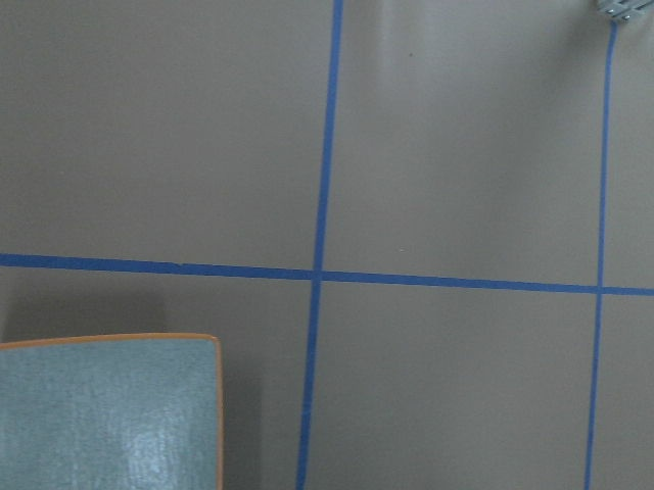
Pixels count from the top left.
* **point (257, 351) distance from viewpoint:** 0.459 metres
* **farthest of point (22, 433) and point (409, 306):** point (409, 306)
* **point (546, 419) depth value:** 0.595 metres
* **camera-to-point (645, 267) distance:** 0.664 metres
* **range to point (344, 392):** 0.494 metres
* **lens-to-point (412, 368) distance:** 0.523 metres
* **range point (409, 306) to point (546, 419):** 0.249 metres
